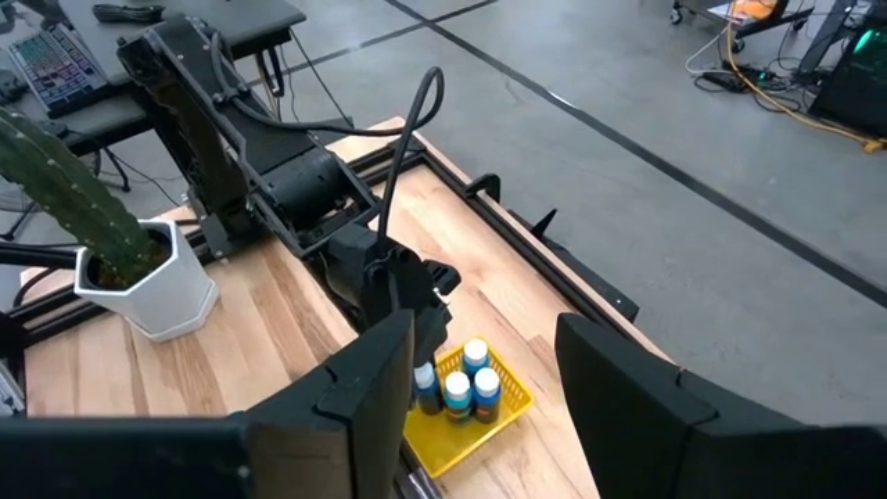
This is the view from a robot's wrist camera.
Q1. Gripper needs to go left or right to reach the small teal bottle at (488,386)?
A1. right

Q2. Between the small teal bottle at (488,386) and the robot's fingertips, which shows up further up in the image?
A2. The robot's fingertips are further up in the image.

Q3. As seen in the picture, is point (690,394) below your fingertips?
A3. Yes.

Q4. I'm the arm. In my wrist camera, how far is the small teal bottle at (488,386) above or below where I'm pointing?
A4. Nudge it 10.3 inches down.

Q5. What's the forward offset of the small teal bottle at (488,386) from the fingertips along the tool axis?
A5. I'd say 12.7 inches.

